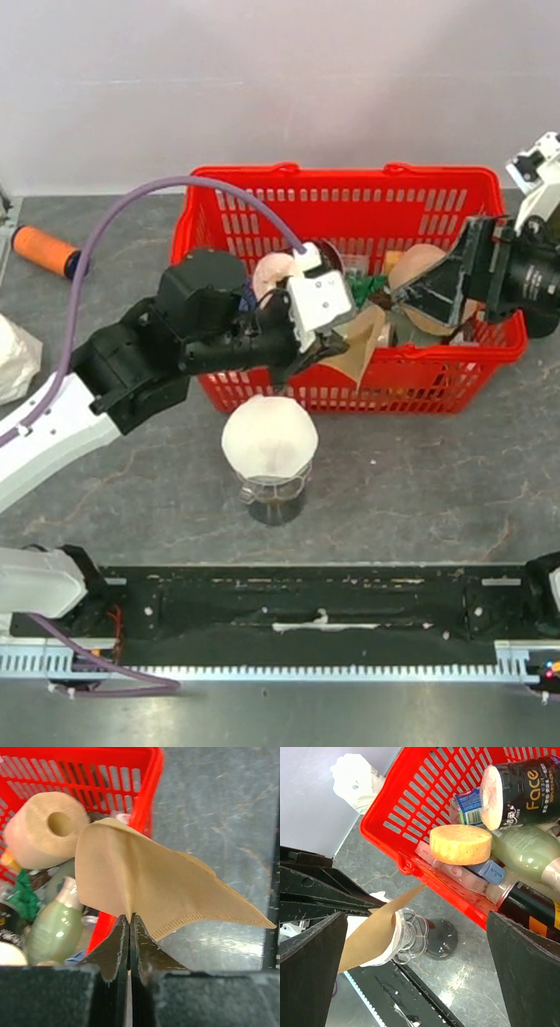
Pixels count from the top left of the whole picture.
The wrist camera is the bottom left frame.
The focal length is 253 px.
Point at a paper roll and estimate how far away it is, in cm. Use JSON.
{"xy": [48, 829], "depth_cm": 38.0}
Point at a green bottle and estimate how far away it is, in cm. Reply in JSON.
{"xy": [57, 925], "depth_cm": 38.2}
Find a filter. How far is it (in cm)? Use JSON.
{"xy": [150, 884], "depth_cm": 14.3}
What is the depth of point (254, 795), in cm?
52.1
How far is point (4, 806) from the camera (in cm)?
47.2
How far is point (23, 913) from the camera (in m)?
0.440
